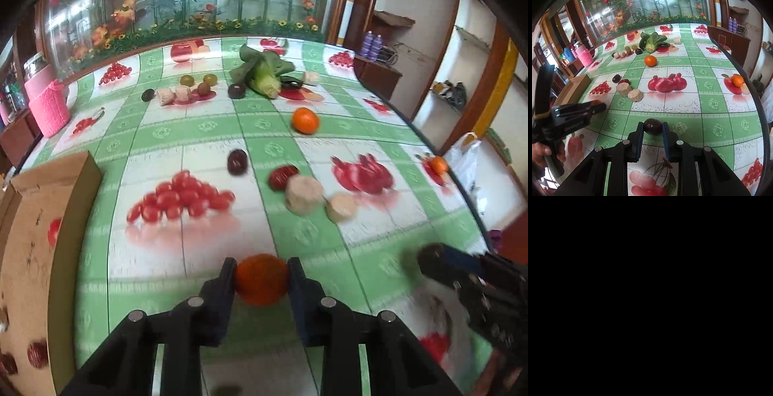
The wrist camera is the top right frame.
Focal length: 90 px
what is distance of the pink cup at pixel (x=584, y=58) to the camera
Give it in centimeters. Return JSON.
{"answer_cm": 41.3}
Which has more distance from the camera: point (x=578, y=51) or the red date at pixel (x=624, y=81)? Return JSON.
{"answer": "point (x=578, y=51)"}
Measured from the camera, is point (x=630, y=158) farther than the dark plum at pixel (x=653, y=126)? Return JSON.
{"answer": false}
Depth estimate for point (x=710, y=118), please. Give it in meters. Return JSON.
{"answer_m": 0.134}
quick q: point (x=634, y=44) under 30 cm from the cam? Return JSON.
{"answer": false}
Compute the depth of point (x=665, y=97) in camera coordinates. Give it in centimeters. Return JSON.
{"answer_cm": 18.2}
